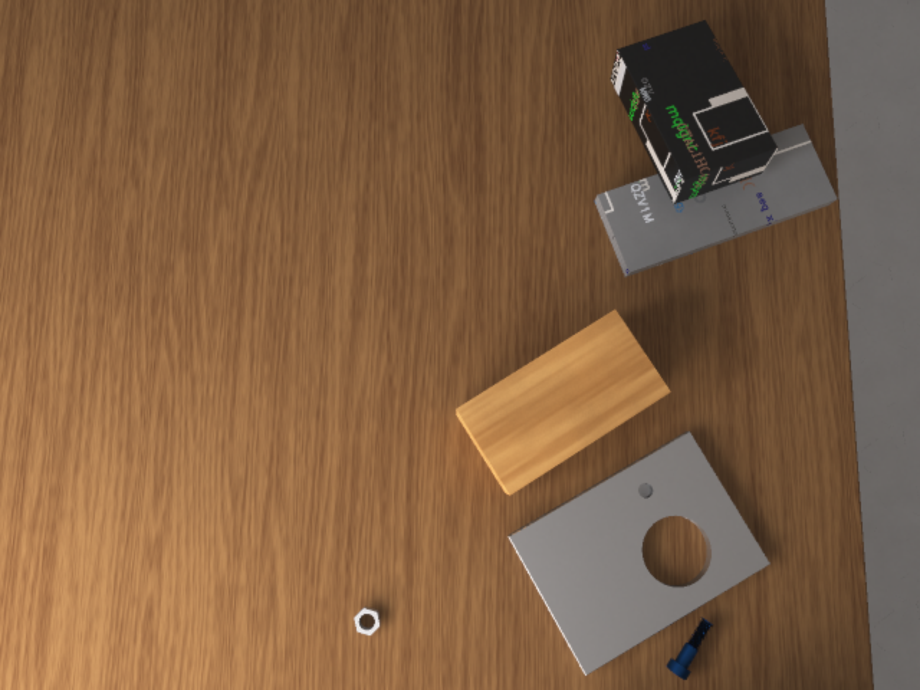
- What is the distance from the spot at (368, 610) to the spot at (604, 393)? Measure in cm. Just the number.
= 17.6
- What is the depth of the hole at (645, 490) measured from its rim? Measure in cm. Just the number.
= 0.6
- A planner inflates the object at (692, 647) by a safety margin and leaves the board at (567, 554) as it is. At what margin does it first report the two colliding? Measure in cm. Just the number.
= 0.5
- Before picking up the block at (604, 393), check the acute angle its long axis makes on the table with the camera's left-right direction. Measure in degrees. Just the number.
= 32
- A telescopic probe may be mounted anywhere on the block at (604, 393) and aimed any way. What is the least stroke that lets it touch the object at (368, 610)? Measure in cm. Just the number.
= 9.7
